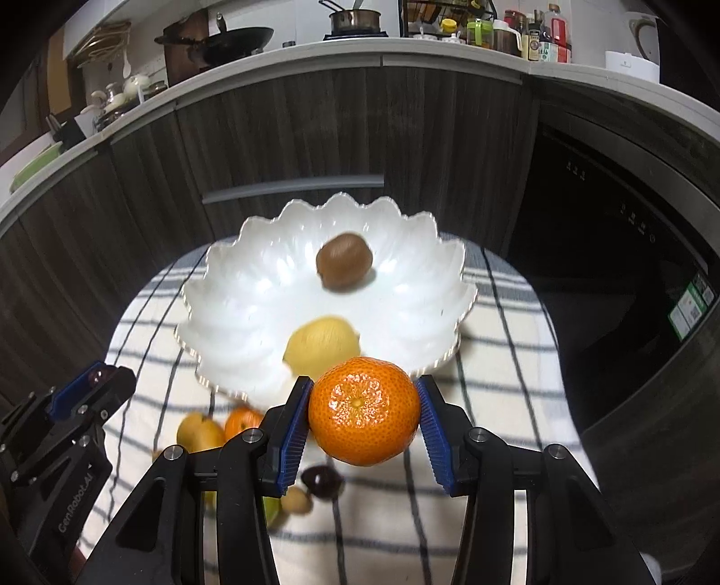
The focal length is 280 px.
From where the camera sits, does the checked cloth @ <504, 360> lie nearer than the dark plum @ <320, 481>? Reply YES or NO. NO
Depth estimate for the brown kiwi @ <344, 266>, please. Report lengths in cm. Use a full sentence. The range from the camera to the brown kiwi @ <344, 266> is 29.0 cm.
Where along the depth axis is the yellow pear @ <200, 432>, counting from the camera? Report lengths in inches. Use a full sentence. The yellow pear @ <200, 432> sits 7.0 in from the camera.
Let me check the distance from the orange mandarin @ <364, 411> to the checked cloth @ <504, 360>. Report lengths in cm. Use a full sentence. distance from the orange mandarin @ <364, 411> to the checked cloth @ <504, 360> is roughly 21.0 cm
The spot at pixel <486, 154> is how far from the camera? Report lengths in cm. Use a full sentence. The spot at pixel <486, 154> lies at roughly 61.2 cm from the camera.
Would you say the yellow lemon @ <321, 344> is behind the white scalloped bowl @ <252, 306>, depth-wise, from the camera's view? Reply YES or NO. NO
